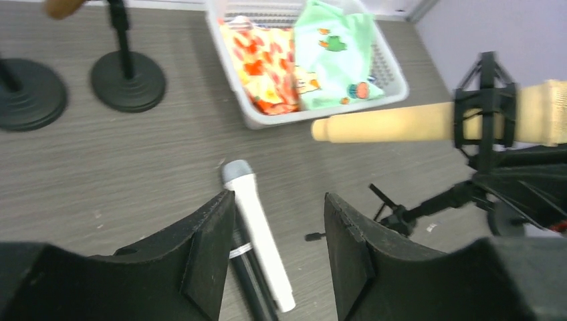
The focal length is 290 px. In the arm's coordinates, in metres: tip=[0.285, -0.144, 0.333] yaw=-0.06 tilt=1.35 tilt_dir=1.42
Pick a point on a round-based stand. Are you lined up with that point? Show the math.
Round-based stand: pixel (32, 106)
Going straight down, the gripper lands at: (202, 264)
Error right in the picture: about -0.253 m
Error up in the picture: about 0.192 m
Picture right, in the arm's axes = (cos(yaw), sin(yaw)) = (cos(-0.06), sin(-0.06)) = (0.998, -0.060)
Picture up, in the arm's axes = (-sin(yaw), cos(yaw)) = (0.060, 0.998)
Move = error right * picture right + error up * picture up = -0.253 * (0.998, -0.060) + 0.192 * (0.060, 0.998) = (-0.241, 0.207) m
Target = tip + move = (0.285, -0.144) + (-0.241, 0.207) = (0.044, 0.063) m
Distance to move = sqrt((-0.241)^2 + 0.207^2) = 0.318 m
Lined up (within 0.02 m)? 0.318 >= 0.02, so no
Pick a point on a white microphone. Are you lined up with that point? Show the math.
White microphone: pixel (239, 177)
Going straight down, the gripper lands at: (202, 264)
Error right in the picture: about 0.034 m
Error up in the picture: about 0.120 m
Picture right, in the arm's axes = (cos(yaw), sin(yaw)) = (cos(-0.06), sin(-0.06)) = (0.998, -0.060)
Picture up, in the arm's axes = (-sin(yaw), cos(yaw)) = (0.060, 0.998)
Move = error right * picture right + error up * picture up = 0.034 * (0.998, -0.060) + 0.120 * (0.060, 0.998) = (0.041, 0.118) m
Target = tip + move = (0.285, -0.144) + (0.041, 0.118) = (0.326, -0.026) m
Distance to move = sqrt(0.041^2 + 0.118^2) = 0.125 m
Lined up (within 0.02 m)? 0.125 >= 0.02, so no
